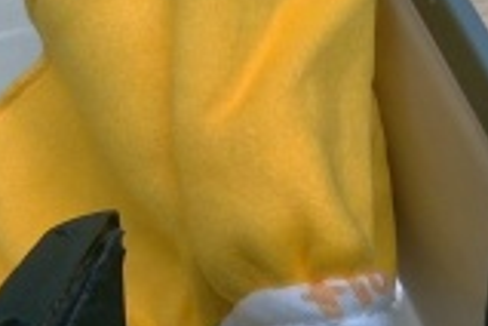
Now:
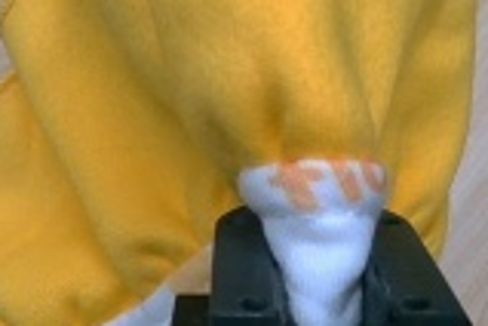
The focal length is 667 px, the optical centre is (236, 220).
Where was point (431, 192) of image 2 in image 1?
moved
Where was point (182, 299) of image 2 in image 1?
moved
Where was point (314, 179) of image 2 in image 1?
moved
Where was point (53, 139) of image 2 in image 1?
moved
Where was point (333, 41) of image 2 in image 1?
moved
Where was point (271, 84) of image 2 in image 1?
moved
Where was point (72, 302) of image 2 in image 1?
out of view
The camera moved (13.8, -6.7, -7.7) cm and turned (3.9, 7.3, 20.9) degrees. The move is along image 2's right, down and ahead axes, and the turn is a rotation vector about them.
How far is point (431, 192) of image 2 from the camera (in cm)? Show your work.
In image 1: it moved, so can't triangulate
Estimated depth ≈ 13.3 cm
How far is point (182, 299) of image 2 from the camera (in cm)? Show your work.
In image 1: it moved, so can't triangulate
Estimated depth ≈ 9.5 cm
